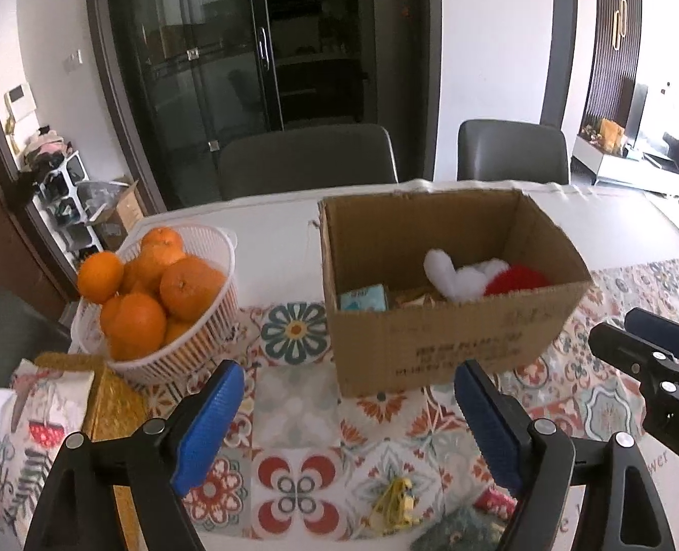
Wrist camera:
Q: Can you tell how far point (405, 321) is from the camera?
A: roughly 21.3 centimetres
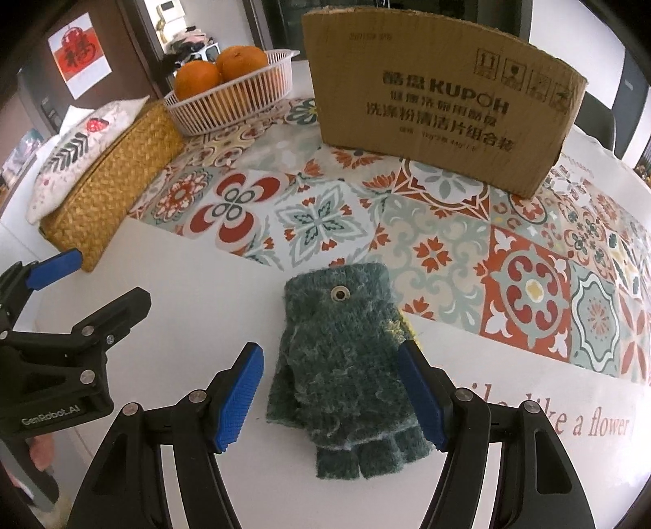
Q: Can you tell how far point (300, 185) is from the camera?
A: roughly 22.0 centimetres
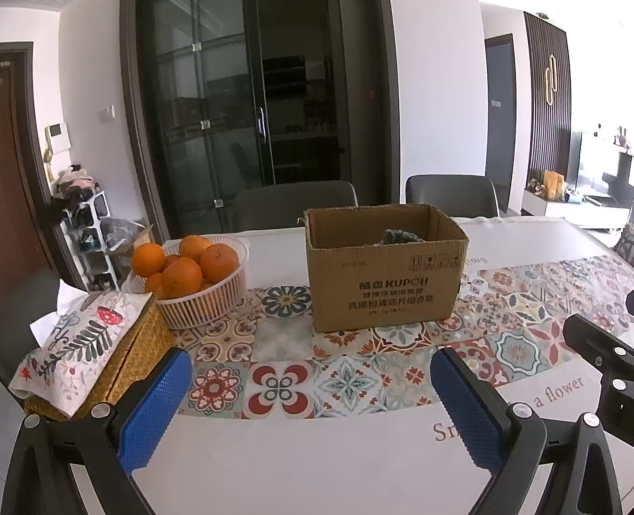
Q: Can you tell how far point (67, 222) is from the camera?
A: roughly 135.3 centimetres
